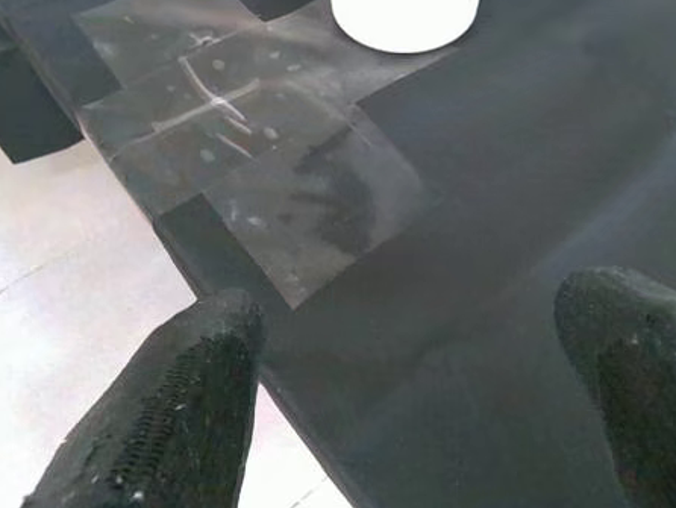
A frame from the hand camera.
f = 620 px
**does the point at (76, 3) sit further than 19 centimetres away from the lens**
yes

**does the point at (511, 169) sit further than 10 centimetres away from the lens**
yes

**does the point at (9, 360) sit further than 200 centimetres away from the lens**
no

**does the point at (670, 382) sit further than 3 centimetres away from the lens**
yes

**does the point at (632, 181) sit further than 10 centimetres away from the lens**
yes

**does the point at (493, 235) sit further than 30 centimetres away from the lens**
no

**Is the point at (240, 182) out past 10 centimetres from the camera?**
yes

